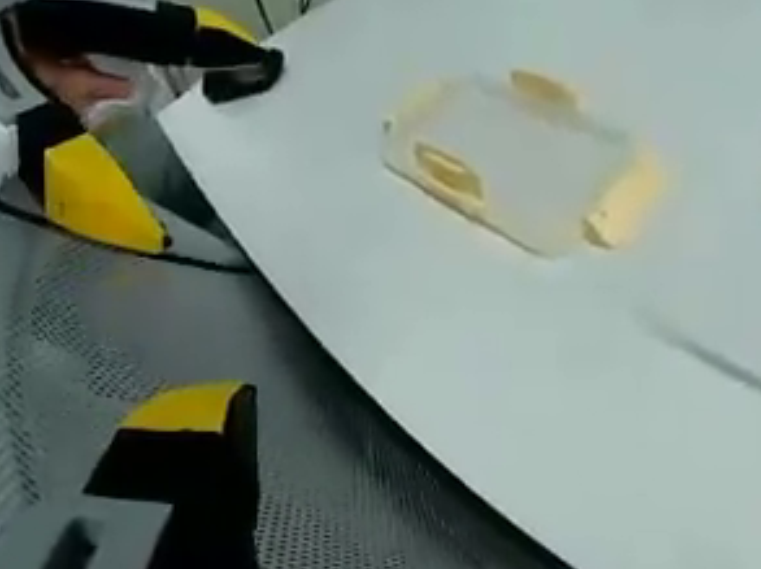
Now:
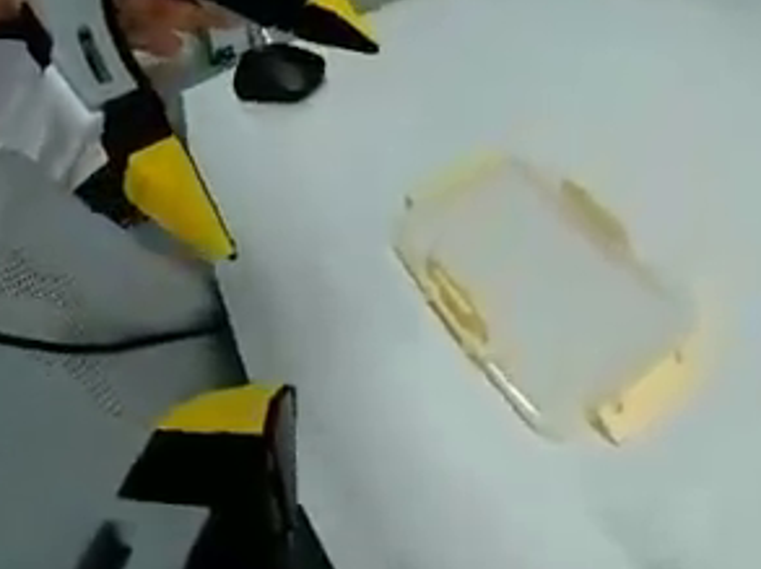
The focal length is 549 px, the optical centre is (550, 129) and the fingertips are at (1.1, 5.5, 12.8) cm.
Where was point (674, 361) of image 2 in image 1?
[640, 175]
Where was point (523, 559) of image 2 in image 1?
[557, 358]
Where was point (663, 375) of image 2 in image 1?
[635, 186]
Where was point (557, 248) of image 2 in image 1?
[520, 125]
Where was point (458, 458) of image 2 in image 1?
[478, 295]
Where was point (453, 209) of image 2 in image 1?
[429, 118]
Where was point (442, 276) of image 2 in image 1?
[433, 155]
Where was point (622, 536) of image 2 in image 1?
[632, 314]
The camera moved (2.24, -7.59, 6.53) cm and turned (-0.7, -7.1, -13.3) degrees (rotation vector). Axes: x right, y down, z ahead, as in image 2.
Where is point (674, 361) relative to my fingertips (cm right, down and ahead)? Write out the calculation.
In image 1: (640, 175)
Lens distortion: too large to triangulate
Estimated depth ≈ 25.2 cm
Right of the camera ≈ 6.2 cm
Down from the camera ≈ 11.6 cm
From the fingertips = (right, down, depth) - fingertips = (6.2, 11.6, 25.2) - (1.1, 5.5, 12.8) = (5.1, 6.1, 12.4) cm
Between the fingers? no
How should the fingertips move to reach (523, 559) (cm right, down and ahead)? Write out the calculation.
In image 1: (557, 358)
Lens distortion: too large to triangulate
Estimated depth ≈ 18.3 cm
Right of the camera ≈ -1.2 cm
Down from the camera ≈ 18.6 cm
From the fingertips = (right, down, depth) - fingertips = (-1.2, 18.6, 18.3) - (1.1, 5.5, 12.8) = (-2.3, 13.1, 5.5) cm
Between the fingers? no
